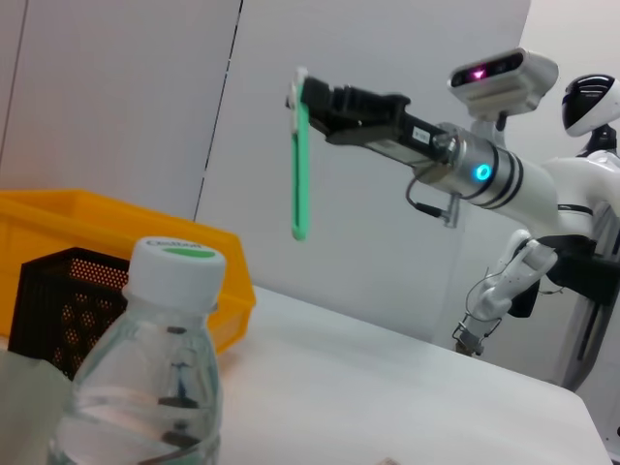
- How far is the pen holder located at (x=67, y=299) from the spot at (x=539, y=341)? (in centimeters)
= 247.3
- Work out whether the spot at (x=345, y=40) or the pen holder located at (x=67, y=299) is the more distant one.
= spot at (x=345, y=40)
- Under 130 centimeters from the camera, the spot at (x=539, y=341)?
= no
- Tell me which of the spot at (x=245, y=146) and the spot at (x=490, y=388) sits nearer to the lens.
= spot at (x=490, y=388)
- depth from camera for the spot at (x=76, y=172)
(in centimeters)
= 64.0
